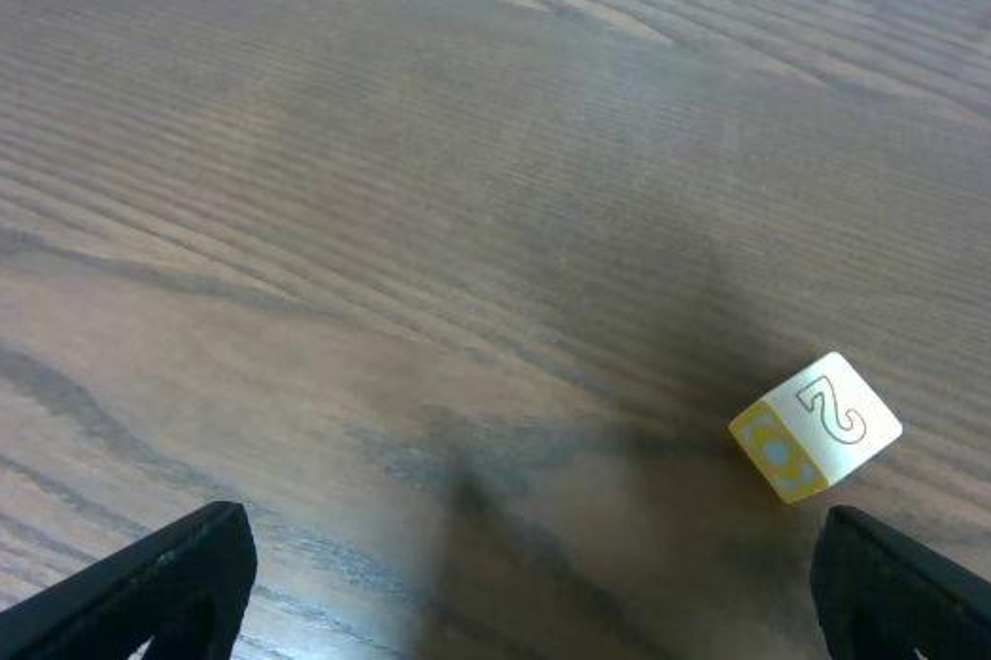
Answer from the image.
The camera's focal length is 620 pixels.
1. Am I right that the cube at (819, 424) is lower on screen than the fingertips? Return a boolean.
false
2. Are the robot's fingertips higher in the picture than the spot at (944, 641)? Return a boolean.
true
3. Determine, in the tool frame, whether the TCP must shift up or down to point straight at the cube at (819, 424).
down
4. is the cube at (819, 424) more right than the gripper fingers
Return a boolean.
true
